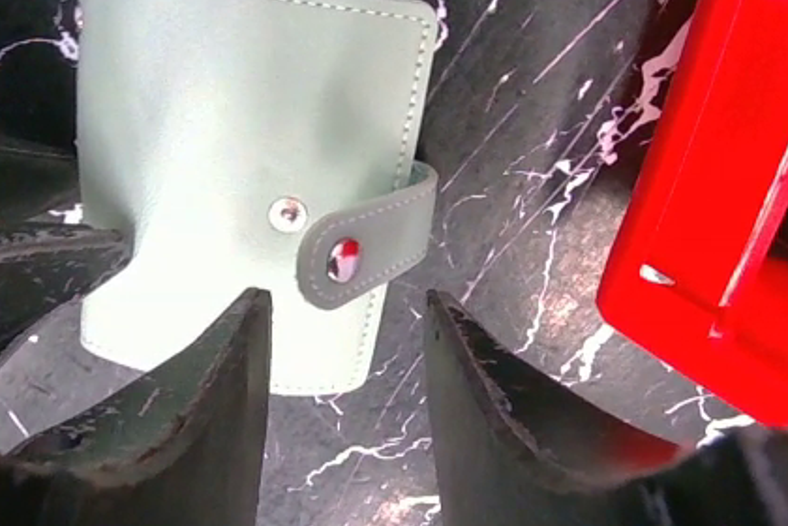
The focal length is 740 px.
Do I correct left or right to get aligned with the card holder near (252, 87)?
Left.
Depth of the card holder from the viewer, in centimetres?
Roughly 16.0 cm.
